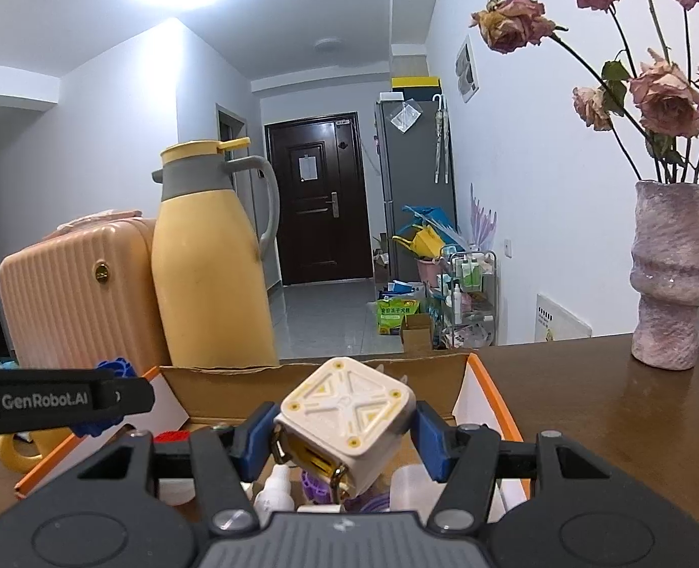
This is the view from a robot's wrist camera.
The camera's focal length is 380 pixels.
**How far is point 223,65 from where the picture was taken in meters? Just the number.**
3.24

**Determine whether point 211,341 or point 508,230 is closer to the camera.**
point 211,341

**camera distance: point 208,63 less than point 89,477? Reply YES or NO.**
NO.

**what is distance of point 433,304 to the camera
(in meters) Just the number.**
2.41

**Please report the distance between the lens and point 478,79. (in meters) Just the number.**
1.75

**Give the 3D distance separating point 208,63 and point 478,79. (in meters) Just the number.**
2.48

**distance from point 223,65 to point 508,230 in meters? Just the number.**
3.26

